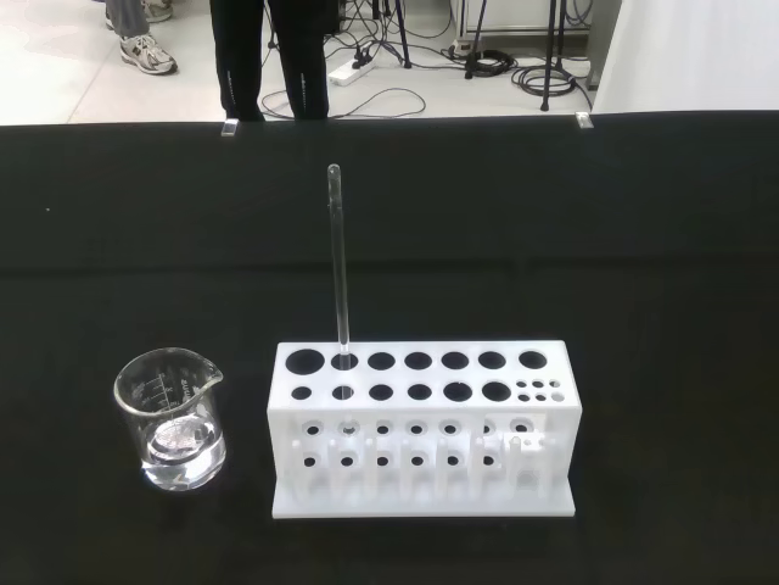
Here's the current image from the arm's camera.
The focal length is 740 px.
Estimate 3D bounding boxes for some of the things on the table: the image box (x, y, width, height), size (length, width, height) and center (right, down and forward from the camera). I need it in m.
glass beaker: [114, 349, 112, 142]; [0.070, 0.066, 0.097]; [-0.163, 0.100, 0.580] m

